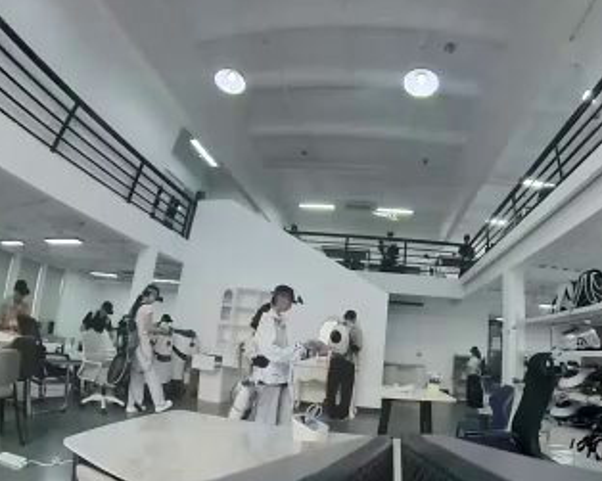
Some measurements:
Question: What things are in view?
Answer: People, tables, chairs, shelves, ceiling lights, railings

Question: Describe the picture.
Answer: Several people stand and work in a bright, high-ceilinged room with tables, chairs, shelves and an upper level behind dark railings.

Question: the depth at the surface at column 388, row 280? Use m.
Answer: 5.54 metres

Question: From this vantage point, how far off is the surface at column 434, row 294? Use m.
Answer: 5.22 metres

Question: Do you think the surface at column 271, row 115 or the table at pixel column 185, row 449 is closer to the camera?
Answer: The table at pixel column 185, row 449

